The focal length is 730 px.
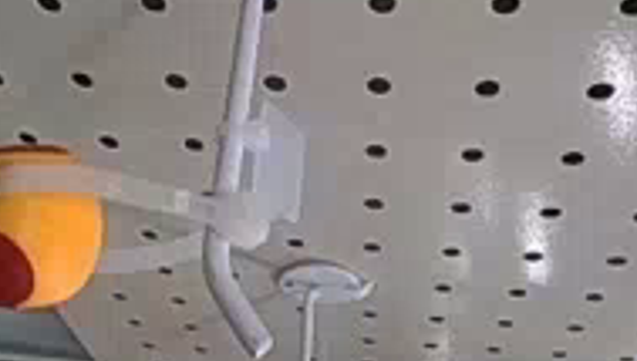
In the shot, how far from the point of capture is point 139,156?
24.2cm

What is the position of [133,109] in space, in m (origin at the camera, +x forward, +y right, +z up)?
(0.223, -0.057, 0.022)

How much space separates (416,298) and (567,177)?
0.097 meters

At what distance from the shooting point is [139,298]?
0.334 metres

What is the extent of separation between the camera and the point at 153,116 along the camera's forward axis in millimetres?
224

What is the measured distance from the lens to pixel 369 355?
0.362m

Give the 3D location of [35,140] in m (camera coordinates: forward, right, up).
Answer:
(0.239, -0.095, 0.014)

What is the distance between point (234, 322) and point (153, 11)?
0.110m

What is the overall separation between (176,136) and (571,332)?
19.3 cm

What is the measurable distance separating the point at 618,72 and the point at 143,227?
0.172 m

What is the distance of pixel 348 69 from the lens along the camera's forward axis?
7.93 inches

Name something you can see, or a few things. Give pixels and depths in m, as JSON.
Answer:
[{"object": "white hook", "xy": [227, 271], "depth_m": 0.110}]

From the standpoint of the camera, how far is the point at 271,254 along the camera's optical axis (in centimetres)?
28.7

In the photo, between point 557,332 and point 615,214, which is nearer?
point 615,214

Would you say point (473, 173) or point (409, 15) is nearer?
point (409, 15)

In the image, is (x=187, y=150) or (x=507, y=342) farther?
(x=507, y=342)

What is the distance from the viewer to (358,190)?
0.811 ft

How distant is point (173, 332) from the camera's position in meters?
0.362
